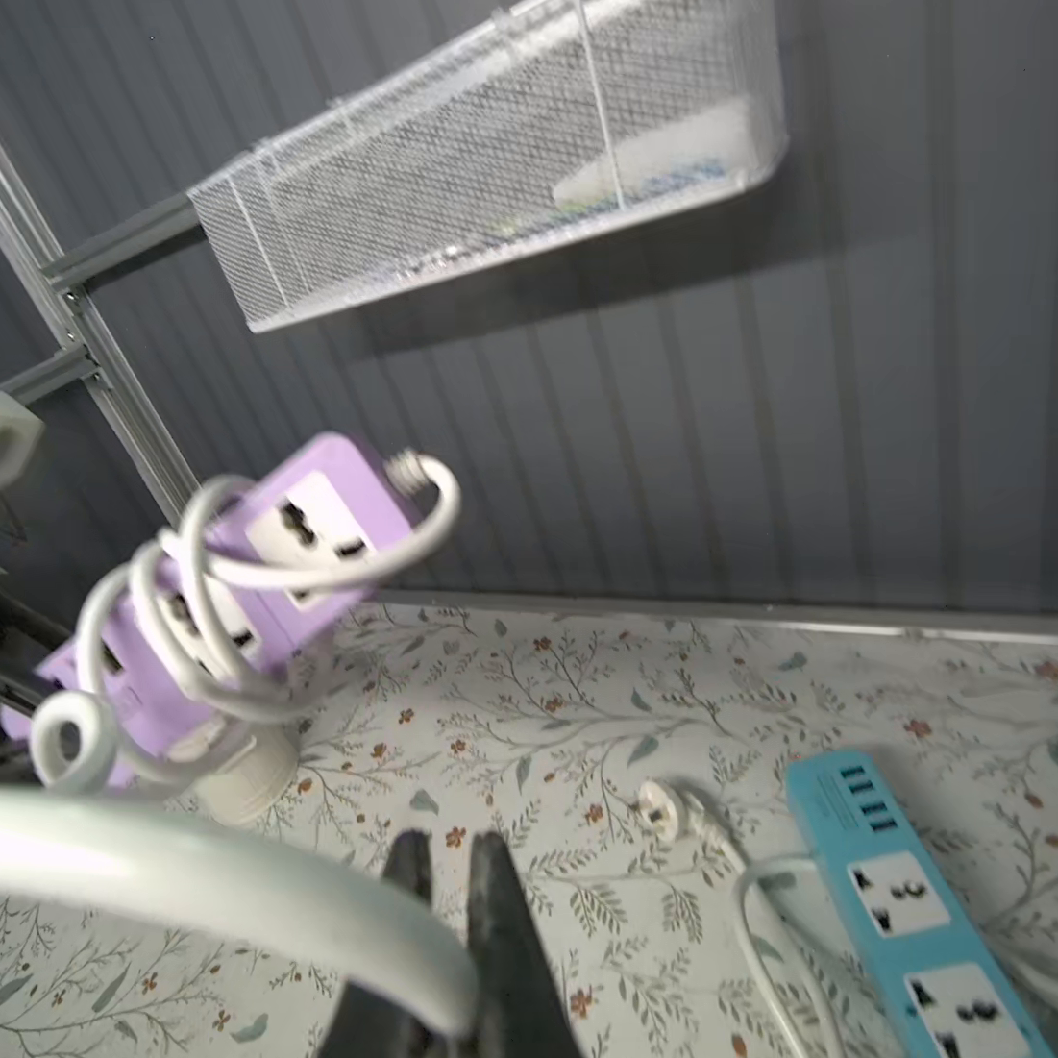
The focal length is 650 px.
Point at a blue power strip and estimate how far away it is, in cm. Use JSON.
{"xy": [963, 1026], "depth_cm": 28.3}
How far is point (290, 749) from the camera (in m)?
0.618
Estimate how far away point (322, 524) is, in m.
0.217
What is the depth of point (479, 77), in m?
0.388
